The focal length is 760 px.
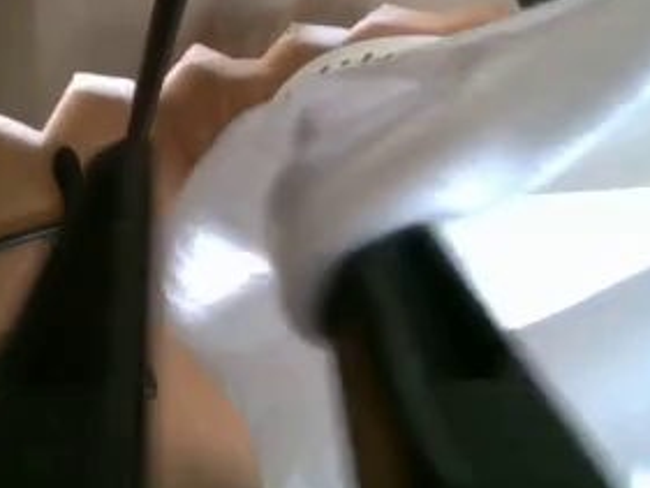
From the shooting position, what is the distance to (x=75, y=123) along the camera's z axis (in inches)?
46.39

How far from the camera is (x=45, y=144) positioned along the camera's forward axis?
1.15m

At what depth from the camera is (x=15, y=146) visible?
3.717ft

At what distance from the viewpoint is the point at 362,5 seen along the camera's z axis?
121.6 cm

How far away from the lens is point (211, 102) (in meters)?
1.25

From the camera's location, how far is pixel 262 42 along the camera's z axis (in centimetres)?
121.2
